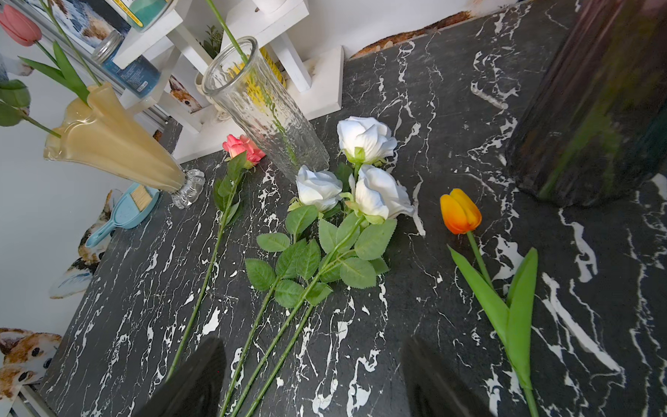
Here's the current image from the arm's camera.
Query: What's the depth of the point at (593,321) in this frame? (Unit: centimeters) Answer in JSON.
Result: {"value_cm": 22.5}
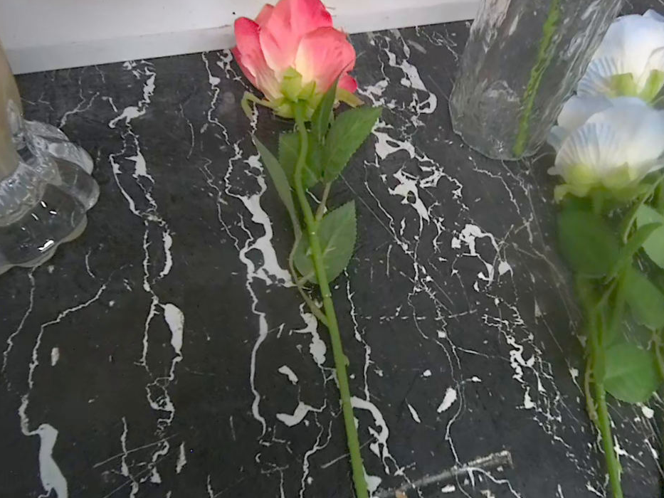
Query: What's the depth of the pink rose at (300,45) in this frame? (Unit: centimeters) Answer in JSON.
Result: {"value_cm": 30.0}
